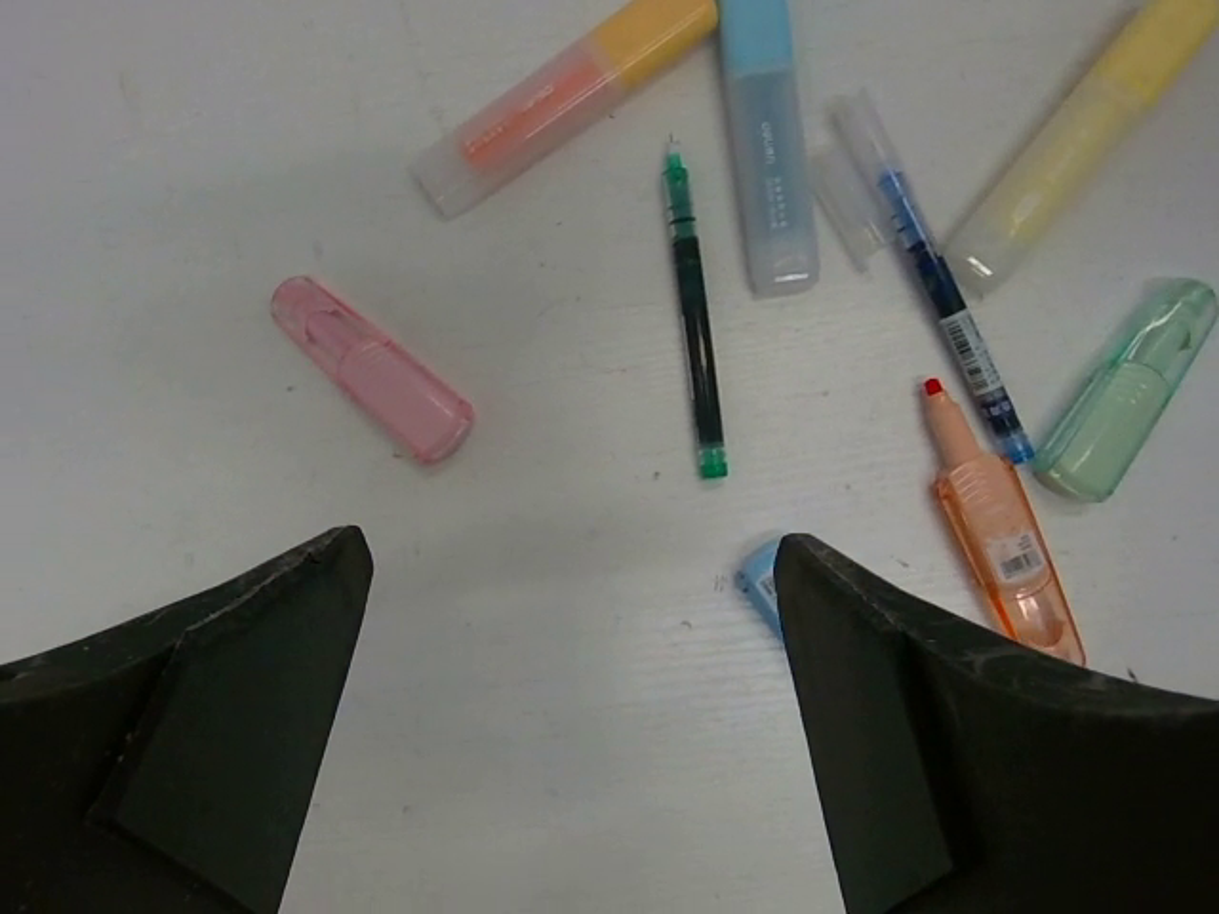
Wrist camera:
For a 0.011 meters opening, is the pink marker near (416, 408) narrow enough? no
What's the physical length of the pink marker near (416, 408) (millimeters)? 86 millimeters
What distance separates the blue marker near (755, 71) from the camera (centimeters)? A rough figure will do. 25 centimeters
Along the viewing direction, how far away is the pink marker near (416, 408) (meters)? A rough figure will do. 0.26 meters
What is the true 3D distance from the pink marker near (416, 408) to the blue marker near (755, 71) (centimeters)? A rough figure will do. 16 centimeters
